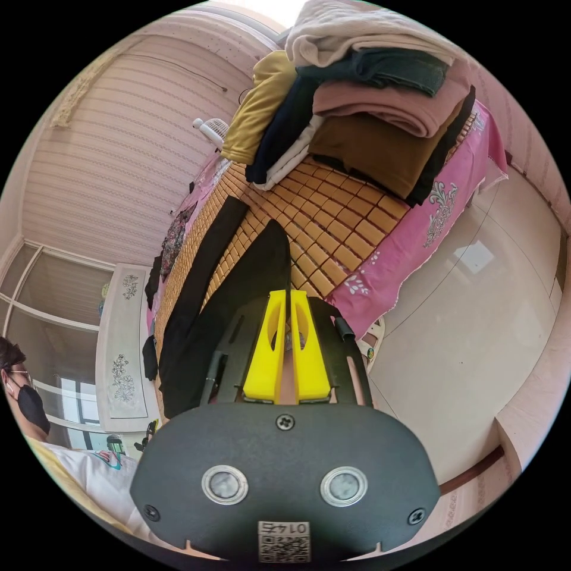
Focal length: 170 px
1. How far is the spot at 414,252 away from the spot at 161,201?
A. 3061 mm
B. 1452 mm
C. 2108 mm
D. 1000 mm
C
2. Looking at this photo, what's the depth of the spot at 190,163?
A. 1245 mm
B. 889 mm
A
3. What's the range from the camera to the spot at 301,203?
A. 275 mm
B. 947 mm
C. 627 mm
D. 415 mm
A
